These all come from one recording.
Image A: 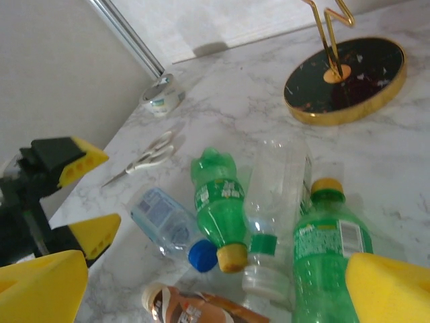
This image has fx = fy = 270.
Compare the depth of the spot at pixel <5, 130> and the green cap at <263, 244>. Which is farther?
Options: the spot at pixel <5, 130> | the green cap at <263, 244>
the spot at pixel <5, 130>

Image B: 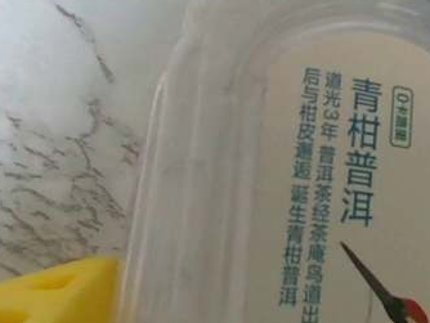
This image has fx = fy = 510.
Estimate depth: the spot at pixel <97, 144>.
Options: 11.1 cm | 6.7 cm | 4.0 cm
11.1 cm

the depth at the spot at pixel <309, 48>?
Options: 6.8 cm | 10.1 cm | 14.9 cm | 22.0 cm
6.8 cm

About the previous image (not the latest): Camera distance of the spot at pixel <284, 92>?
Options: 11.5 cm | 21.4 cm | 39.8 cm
39.8 cm

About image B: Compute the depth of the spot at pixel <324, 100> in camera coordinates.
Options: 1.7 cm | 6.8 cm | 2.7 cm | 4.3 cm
6.8 cm

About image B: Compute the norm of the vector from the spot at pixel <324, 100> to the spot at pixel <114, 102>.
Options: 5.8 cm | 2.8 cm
5.8 cm

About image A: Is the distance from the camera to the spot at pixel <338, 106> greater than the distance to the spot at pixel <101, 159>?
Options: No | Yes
Yes

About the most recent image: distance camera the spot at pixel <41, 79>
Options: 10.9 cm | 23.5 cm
10.9 cm

